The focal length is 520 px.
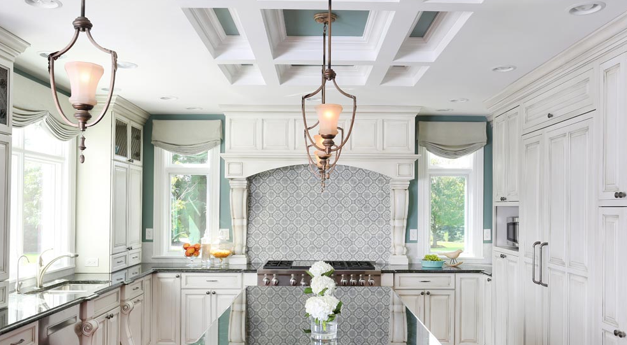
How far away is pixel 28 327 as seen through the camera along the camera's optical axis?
9.86 feet

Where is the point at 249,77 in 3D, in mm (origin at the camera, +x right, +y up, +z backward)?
(-539, 803, -4362)

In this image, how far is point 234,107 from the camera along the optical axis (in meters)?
5.36

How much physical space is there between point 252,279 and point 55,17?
3.20 metres

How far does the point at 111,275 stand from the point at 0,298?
1619 millimetres

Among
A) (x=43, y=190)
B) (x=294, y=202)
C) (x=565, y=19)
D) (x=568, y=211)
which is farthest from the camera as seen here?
(x=294, y=202)

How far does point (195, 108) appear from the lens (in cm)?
553

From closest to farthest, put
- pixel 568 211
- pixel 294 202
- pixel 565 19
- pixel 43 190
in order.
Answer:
pixel 565 19
pixel 568 211
pixel 43 190
pixel 294 202

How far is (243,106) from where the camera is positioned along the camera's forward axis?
536 centimetres

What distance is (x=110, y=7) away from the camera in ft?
8.62

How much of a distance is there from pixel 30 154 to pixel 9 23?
1.60m

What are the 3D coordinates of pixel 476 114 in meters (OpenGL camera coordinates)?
(1.83, 0.66, -5.79)

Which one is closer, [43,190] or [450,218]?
[43,190]

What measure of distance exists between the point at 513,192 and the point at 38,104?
3.92 meters

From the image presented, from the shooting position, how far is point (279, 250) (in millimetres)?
5752

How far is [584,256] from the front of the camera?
3.20 meters

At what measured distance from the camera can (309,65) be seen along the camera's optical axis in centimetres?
408

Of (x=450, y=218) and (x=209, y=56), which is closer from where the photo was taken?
(x=209, y=56)

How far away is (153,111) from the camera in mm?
5709

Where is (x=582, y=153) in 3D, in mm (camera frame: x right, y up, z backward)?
(1704, 119, -3250)

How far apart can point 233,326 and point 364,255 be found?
320 centimetres

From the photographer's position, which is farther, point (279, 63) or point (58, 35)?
point (279, 63)

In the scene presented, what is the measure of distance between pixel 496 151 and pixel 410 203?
4.22 feet
